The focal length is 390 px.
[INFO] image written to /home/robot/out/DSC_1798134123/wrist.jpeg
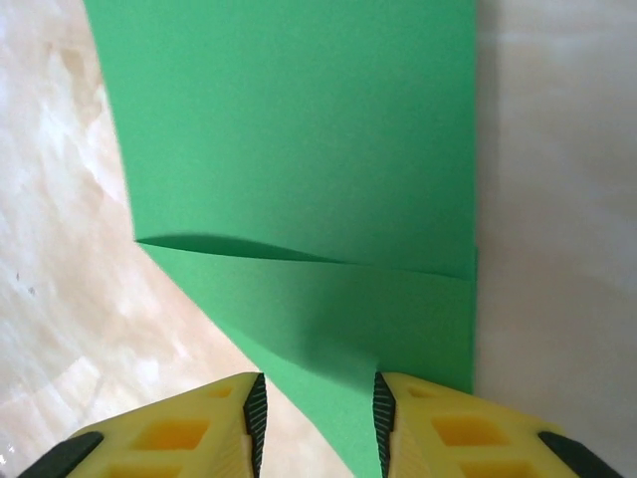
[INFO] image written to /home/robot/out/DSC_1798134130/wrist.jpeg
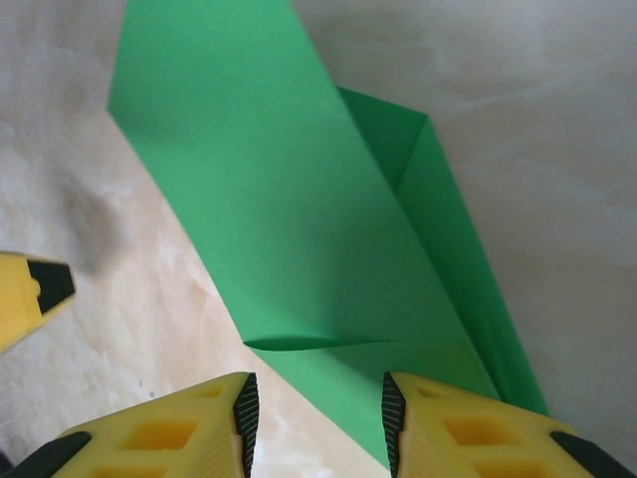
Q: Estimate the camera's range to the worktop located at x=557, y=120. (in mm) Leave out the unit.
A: 79
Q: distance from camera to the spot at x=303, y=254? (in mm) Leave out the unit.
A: 95
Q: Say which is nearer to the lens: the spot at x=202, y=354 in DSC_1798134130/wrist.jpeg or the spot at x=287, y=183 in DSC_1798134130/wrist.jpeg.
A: spot at x=287, y=183 in DSC_1798134130/wrist.jpeg
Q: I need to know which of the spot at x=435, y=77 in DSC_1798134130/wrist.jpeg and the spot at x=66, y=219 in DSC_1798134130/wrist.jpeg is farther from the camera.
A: spot at x=66, y=219 in DSC_1798134130/wrist.jpeg
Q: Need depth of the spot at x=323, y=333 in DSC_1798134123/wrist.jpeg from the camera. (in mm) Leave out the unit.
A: 96
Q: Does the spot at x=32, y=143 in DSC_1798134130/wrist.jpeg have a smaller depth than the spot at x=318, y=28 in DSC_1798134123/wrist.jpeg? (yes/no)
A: no
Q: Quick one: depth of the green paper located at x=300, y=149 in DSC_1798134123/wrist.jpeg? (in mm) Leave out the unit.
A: 84
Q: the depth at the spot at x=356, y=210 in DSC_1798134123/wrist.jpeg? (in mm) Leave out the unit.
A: 82
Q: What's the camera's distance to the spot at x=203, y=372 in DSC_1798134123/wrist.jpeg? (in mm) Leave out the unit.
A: 127
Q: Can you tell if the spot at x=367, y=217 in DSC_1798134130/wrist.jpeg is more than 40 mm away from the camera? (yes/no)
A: yes
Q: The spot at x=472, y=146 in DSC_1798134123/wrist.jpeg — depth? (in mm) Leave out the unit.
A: 70
